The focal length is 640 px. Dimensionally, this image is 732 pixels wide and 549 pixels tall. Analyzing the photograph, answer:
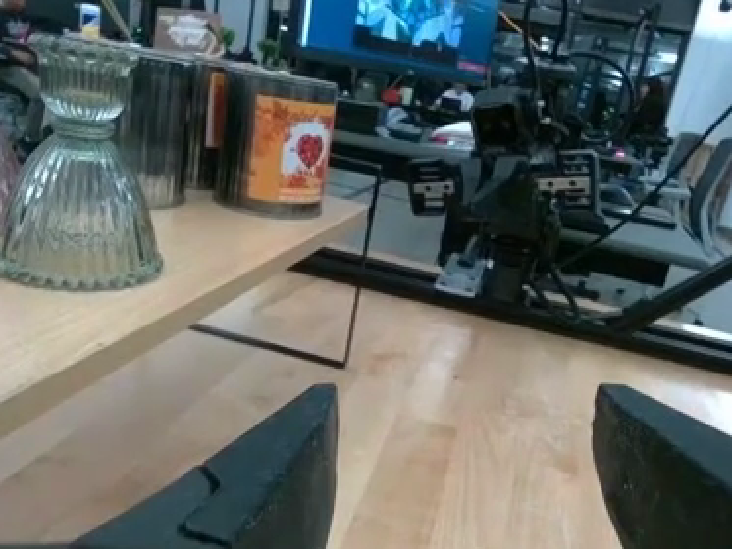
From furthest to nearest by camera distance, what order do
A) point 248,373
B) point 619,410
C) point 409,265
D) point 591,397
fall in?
point 409,265, point 591,397, point 248,373, point 619,410

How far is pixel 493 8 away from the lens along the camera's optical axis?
4.977 ft

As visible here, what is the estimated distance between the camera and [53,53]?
0.252 m

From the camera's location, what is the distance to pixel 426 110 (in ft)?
4.575

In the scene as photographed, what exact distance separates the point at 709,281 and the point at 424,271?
1.124ft

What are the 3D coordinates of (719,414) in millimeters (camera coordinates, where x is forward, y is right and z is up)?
(590, 342, -136)

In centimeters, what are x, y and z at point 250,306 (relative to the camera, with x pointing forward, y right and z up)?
(66.8, -11.9, -3.4)

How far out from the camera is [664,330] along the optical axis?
2.476ft

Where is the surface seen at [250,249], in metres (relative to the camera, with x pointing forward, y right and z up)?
(0.350, -0.062, 0.013)

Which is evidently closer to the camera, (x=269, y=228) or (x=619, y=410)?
(x=619, y=410)

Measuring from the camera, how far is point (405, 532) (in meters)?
0.366

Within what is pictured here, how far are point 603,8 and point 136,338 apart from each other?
4878 millimetres

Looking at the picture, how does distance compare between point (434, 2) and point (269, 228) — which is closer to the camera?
point (269, 228)

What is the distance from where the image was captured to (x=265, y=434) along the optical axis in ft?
0.280

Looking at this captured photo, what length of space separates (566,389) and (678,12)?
4.743 meters

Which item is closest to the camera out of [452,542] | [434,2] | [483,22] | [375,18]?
[452,542]

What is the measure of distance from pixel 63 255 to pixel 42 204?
23 mm

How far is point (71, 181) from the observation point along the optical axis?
0.262 m

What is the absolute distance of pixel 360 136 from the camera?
1.124m

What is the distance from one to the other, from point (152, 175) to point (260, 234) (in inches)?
2.90

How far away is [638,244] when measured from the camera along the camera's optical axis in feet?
3.298

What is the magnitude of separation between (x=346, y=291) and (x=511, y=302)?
200 millimetres

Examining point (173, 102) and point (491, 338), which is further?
point (491, 338)
